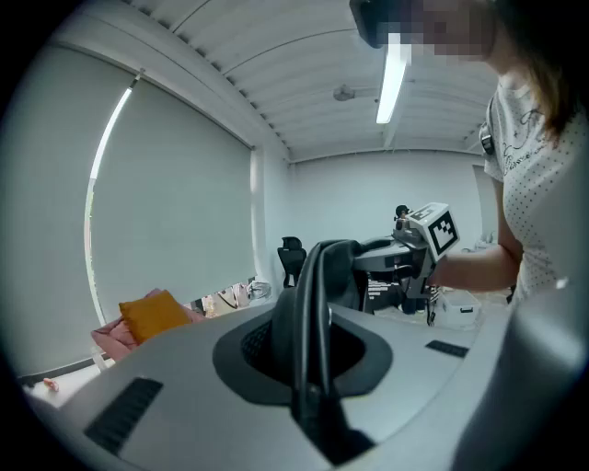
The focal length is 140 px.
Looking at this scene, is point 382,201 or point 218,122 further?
point 382,201

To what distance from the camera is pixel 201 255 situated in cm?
118.6

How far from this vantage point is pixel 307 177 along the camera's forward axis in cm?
309.1

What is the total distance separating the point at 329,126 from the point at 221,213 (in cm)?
245.2

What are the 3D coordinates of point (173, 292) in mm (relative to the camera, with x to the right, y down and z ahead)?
(-991, 459, 873)

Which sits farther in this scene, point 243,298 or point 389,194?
point 389,194

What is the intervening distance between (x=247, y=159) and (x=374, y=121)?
2.442 m

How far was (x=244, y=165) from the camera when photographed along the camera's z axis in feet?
6.174

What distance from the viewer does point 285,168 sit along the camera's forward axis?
2978 millimetres

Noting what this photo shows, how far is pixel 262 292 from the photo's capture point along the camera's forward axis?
69.87 inches

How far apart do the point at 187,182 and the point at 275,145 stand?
1.913 meters

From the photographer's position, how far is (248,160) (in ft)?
6.559

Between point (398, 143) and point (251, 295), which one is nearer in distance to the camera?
point (251, 295)

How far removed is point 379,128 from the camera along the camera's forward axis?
2.156m

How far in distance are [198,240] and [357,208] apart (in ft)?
9.281

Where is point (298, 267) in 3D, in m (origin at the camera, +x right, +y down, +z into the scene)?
(0.042, 0.433, 1.878)

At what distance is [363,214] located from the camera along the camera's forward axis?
2.747 meters
